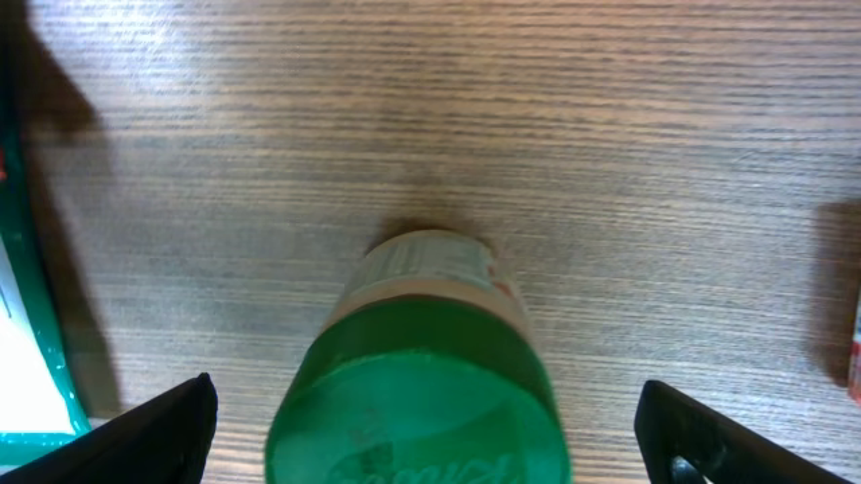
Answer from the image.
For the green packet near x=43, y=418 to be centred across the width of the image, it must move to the right.
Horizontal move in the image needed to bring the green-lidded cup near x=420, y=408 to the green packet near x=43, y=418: left.
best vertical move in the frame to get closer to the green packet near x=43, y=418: down
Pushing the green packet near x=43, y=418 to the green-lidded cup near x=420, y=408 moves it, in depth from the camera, closer
